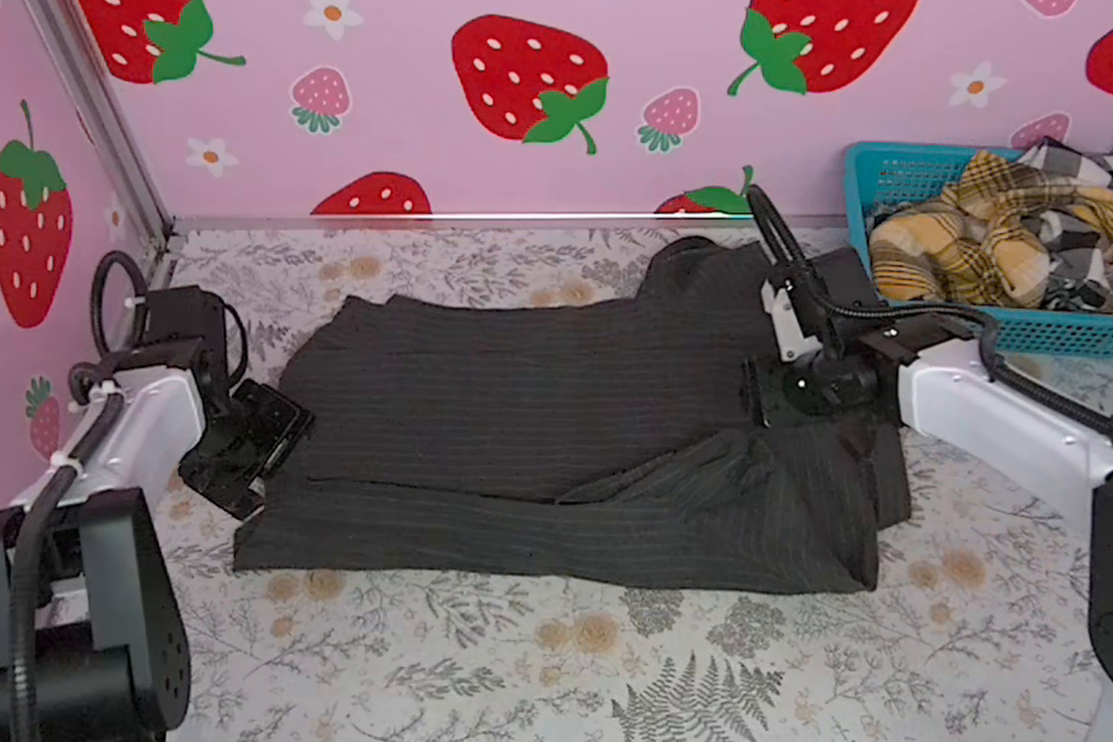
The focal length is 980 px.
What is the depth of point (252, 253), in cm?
120.6
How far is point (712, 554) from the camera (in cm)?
91.6
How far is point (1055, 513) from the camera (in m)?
0.57
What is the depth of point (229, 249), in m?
1.21
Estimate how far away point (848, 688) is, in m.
0.87
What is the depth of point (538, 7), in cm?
104.8
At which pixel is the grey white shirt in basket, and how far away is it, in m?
(1085, 274), 1.005 m
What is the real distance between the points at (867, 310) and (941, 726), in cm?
38.3
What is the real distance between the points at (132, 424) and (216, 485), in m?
0.26
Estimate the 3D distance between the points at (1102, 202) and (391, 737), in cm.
91.9
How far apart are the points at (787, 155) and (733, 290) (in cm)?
19.2
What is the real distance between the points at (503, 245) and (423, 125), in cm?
17.3
